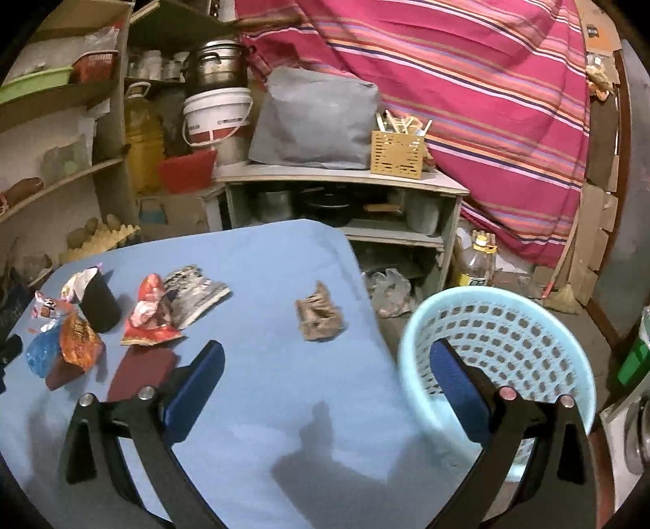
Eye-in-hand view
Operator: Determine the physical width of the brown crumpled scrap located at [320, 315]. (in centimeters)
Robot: Approximately 4.1cm
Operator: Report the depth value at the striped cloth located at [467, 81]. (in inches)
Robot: Approximately 27.7in
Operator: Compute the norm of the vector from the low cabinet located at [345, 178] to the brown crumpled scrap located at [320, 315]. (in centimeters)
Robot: Approximately 52.0cm
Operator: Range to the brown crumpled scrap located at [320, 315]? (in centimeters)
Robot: Approximately 23.3cm
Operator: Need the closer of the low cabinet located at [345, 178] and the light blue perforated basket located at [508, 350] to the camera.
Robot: The light blue perforated basket
